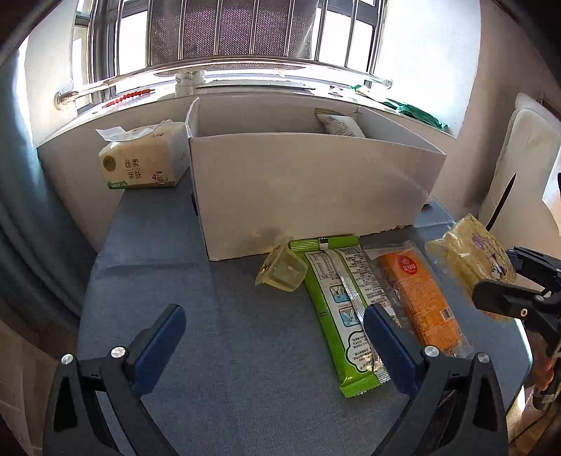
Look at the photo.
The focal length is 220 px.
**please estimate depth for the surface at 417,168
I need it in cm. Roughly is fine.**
Estimated at 19 cm.

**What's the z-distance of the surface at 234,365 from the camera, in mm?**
That's 137 mm.

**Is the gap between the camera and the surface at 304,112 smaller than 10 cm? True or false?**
False.

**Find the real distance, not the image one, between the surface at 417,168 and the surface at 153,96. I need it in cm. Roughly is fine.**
Just about 51 cm.

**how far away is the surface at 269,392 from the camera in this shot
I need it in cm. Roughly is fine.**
Around 12 cm.

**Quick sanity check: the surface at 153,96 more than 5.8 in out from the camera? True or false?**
True.

